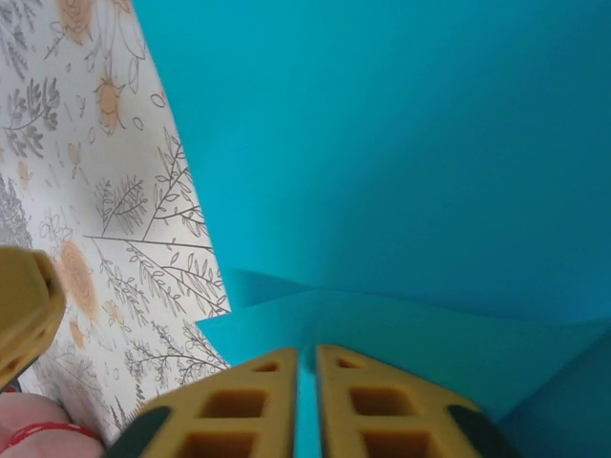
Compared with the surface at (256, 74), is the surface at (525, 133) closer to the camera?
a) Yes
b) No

a

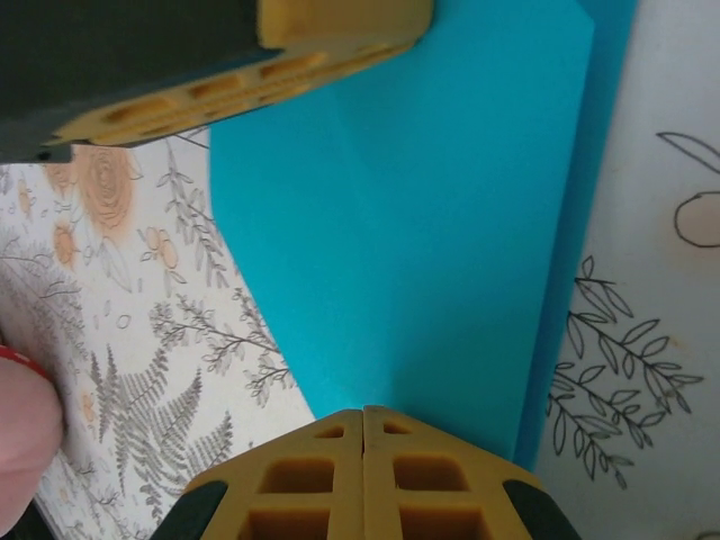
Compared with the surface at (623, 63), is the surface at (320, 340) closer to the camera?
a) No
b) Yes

a

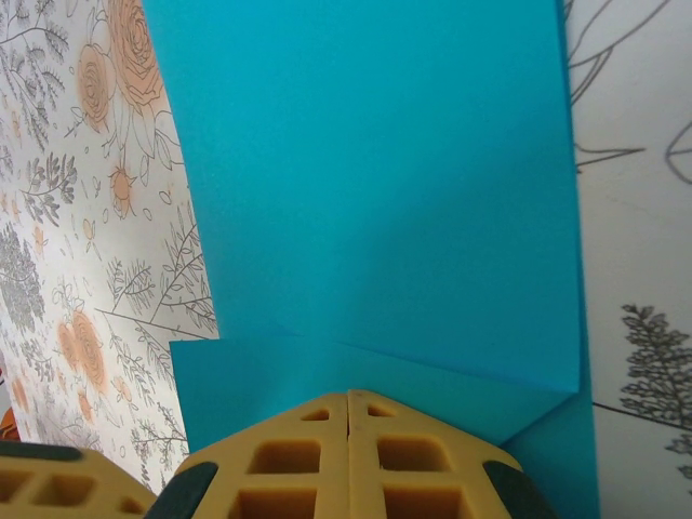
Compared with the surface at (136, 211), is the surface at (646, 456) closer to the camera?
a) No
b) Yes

b

